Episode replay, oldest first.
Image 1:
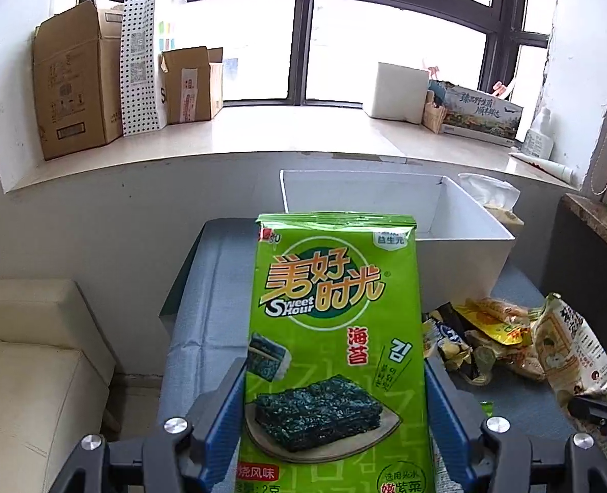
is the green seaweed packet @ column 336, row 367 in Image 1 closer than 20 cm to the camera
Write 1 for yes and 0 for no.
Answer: 1
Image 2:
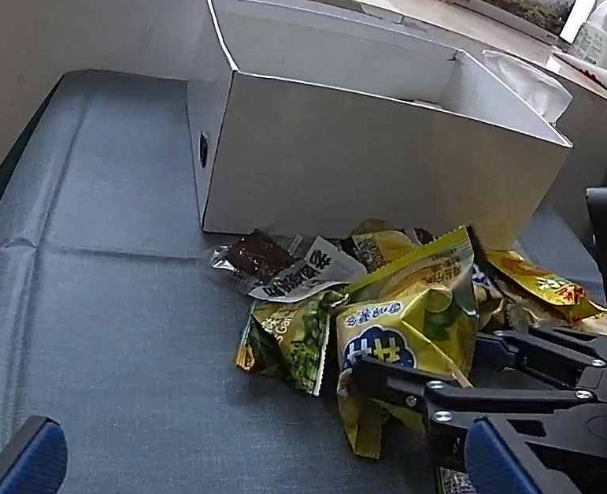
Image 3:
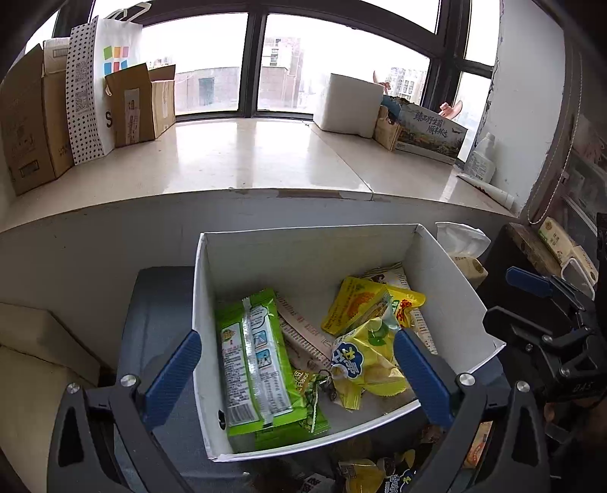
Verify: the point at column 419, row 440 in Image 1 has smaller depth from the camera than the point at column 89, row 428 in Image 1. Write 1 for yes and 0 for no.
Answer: 1
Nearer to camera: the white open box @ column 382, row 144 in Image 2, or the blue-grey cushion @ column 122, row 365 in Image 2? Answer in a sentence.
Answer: The blue-grey cushion sits closer.
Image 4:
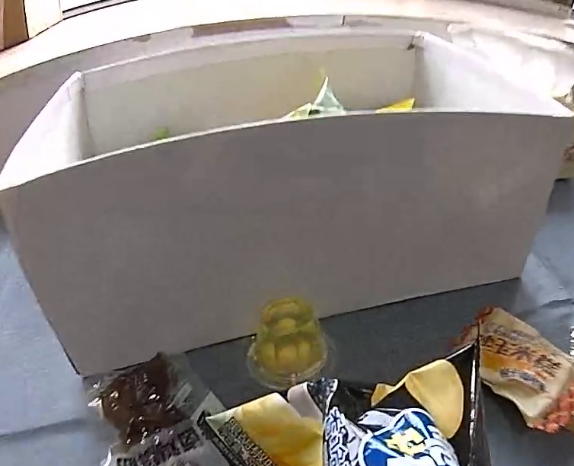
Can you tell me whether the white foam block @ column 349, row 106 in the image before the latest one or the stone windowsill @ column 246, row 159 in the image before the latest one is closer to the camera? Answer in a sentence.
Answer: The stone windowsill is closest.
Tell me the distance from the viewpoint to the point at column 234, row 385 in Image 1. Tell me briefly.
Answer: 9.3 cm or so.
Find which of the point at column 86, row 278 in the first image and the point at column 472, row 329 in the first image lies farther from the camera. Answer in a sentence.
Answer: The more distant is the point at column 86, row 278 in the first image.
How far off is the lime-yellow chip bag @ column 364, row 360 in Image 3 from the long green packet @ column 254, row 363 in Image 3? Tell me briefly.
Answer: Just about 10.3 cm.
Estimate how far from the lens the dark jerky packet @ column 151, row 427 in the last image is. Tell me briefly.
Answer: 19.8 cm.
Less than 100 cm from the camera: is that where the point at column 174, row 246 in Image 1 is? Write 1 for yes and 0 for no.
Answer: 1
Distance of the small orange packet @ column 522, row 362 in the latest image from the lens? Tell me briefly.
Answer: 19.8 cm from the camera.
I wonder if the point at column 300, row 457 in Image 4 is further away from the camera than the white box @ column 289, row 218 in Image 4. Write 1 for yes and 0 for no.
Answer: 0
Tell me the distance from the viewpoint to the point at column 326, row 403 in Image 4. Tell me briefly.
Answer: Maybe 13.1 cm.
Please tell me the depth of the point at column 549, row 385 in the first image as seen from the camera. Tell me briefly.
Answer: 27.7 cm from the camera.
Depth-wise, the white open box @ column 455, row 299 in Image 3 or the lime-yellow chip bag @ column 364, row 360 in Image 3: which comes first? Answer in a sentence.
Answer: Pretty sure it's the lime-yellow chip bag.
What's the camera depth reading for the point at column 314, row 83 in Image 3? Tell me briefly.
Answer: Close to 63.6 cm.
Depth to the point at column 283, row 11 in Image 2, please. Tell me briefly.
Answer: 42.7 cm.
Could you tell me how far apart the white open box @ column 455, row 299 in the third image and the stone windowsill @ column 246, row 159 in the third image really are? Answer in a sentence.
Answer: That's roughly 37.9 cm.
